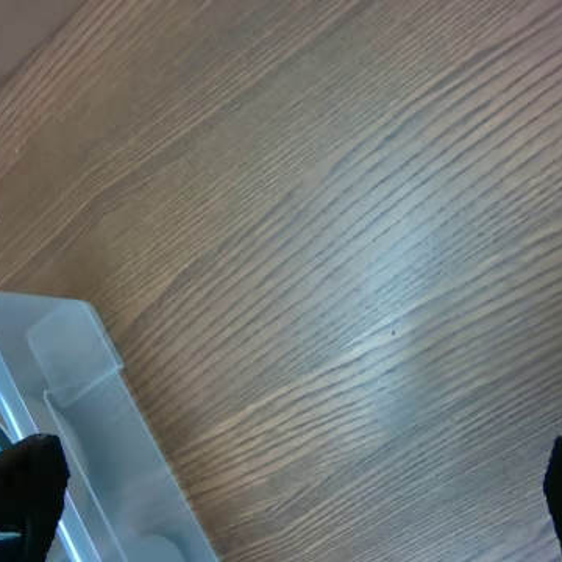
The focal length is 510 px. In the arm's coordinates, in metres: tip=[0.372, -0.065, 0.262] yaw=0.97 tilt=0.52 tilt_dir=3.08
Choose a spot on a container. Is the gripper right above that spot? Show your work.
Container: at (44, 381)
Where the gripper would land: (409, 333)
Offset right in the picture: about -0.297 m
Offset up in the picture: about -0.050 m
Picture right, in the arm's axes = (cos(yaw), sin(yaw)) = (cos(0.97), sin(0.97)) = (0.565, 0.825)
Picture up, in the arm's axes = (-sin(yaw), cos(yaw)) = (-0.825, 0.565)
Move = offset right * picture right + offset up * picture up = -0.297 * (0.565, 0.825) + (-0.050) * (-0.825, 0.565) = (-0.127, -0.273) m
New position = tip + move = (0.372, -0.065) + (-0.127, -0.273) = (0.245, -0.338) m
Distance to move = sqrt((-0.127)^2 + (-0.273)^2) = 0.301 m
Lined up (within 0.02 m)? 0.301 >= 0.02, so no
